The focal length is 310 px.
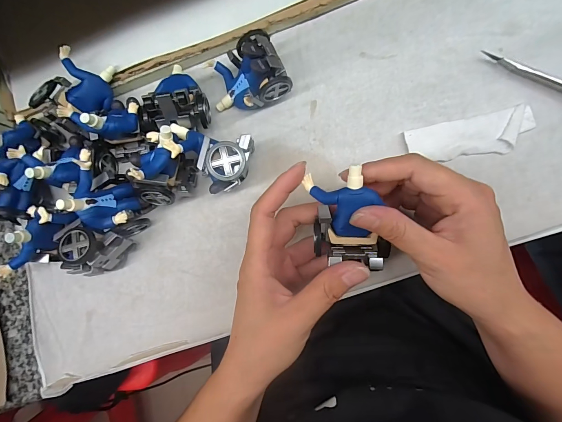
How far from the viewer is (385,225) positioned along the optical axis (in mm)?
175

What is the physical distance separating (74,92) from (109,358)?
0.729 ft

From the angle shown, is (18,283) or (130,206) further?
(18,283)

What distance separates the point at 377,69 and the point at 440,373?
0.834 ft

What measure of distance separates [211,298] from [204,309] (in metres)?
0.010

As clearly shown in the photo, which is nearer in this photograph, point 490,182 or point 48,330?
point 490,182

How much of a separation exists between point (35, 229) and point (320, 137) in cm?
22.8

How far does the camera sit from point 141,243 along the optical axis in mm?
267

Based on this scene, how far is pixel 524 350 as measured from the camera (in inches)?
7.39

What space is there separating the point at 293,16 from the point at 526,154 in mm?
210

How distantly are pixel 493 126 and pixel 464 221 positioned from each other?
0.375ft

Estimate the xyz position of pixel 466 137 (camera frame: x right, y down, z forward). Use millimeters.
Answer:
(140, -56, 237)

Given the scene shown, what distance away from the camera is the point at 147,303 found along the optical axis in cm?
26.1

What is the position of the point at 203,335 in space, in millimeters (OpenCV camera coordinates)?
(-65, 103, 256)

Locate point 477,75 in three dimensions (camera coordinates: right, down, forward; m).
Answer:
(0.153, -0.107, 0.244)

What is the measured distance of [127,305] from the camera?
0.263m

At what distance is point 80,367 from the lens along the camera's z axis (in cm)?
26.4

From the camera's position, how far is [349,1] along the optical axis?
253mm

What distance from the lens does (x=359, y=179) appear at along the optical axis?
18.0cm

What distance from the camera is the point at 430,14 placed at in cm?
25.2

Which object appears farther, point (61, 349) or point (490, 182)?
point (61, 349)
